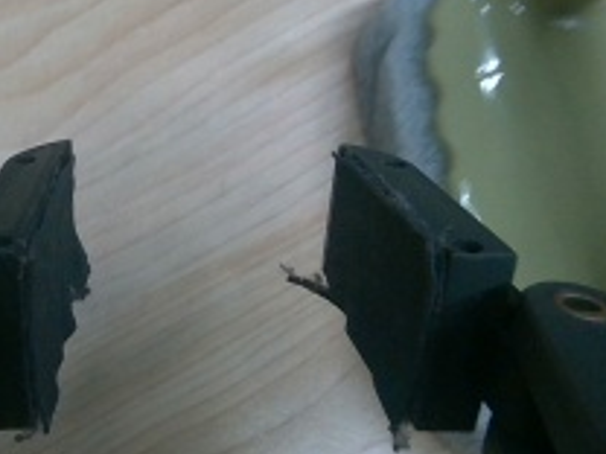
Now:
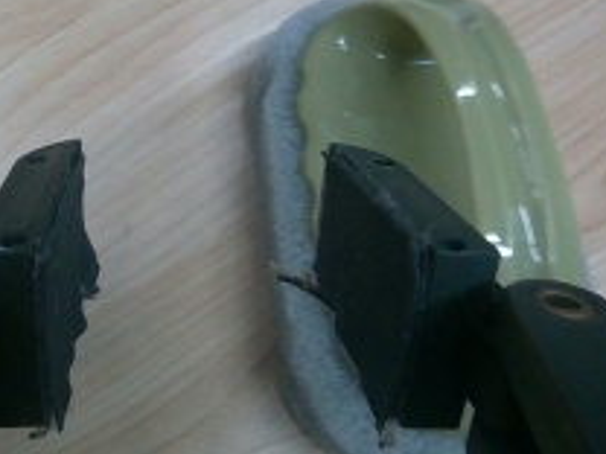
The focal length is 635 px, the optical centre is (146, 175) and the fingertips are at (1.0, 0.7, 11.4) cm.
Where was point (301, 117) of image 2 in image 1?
[432, 75]
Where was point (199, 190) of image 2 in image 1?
[304, 153]
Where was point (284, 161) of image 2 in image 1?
[413, 120]
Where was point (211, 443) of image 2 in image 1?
[320, 432]
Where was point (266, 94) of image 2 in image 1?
[388, 50]
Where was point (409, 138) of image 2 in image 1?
[560, 102]
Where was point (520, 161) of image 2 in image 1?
out of view
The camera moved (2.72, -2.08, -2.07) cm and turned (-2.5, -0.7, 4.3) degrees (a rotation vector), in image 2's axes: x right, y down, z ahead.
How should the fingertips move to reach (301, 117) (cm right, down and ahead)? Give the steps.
Match in image 1: (432, 75)
Lens distortion: small
With the camera's turn undone = (432, 75) rotated by (2.5, 0.7, -4.3) degrees = (434, 24)
Shift in x = 434 − 301 = 133 px
Pixels from centre = 434 − 146 = 288 px
Depth = (focal length × move right − pixels from centre × move ahead) ÷ shift = (635 × 2.72 − 288 × (-2.07)) ÷ 133 = (1727.2 − (-596.16)) ÷ 133 = 2323.36 ÷ 133 = 17.5 cm
Right of the camera = (x − centre x) × depth ÷ focal length = (301 − 146) × 17.5 ÷ 635 = 4.3 cm
Down from the camera = (y − centre y) × depth ÷ focal length = (117 − 175) × 17.5 ÷ 635 = -1.6 cm
From the fingertips = (right, down, depth) − fingertips = (4.3, -1.6, 17.5) − (1.0, 0.7, 11.4) = (3.3, -2.3, 6.1) cm
If I closed now, would that point be between the fingertips? no
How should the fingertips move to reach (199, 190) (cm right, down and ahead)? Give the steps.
Match in image 1: (304, 153)
Lens distortion: small
With the camera's turn undone = (304, 153) rotated by (2.5, 0.7, -4.3) degrees = (310, 113)
Shift in x = 310 − 199 = 111 px
Pixels from centre = 310 − 146 = 164 px
Depth = (focal length × move right − pixels from centre × move ahead) ÷ shift = (635 × 2.72 − 164 × (-2.07)) ÷ 111 = (1727.2 − (-339.48)) ÷ 111 = 2066.68 ÷ 111 = 18.6 cm
Right of the camera = (x − centre x) × depth ÷ focal length = (199 − 146) × 18.6 ÷ 635 = 1.6 cm
Down from the camera = (y − centre y) × depth ÷ focal length = (190 − 175) × 18.6 ÷ 635 = 0.4 cm
From the fingertips = (right, down, depth) − fingertips = (1.6, 0.4, 18.6) − (1.0, 0.7, 11.4) = (0.6, -0.3, 7.2) cm
If I closed now, would that point be between the fingertips? no
